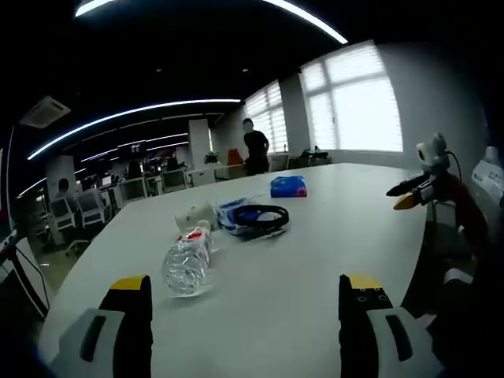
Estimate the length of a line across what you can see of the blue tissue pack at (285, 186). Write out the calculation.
Physical span ≈ 13.1 cm
Opposite edges: (271, 187), (305, 185)
Span in pixels = √((305 − 271)² + (187 − 185)²) = 34 px
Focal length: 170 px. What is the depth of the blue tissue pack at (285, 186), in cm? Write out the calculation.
Distance = focal length × physical span ÷ span in pixels = 170 × 13.1 ÷ 34 = 65.5 cm
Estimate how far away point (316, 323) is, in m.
0.128
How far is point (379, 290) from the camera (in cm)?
6.5
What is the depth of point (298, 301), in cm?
16.5
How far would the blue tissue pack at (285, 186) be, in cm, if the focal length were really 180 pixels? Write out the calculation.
Distance = focal length × physical span ÷ span in pixels = 180 × 13.1 ÷ 34 = 69.4 cm
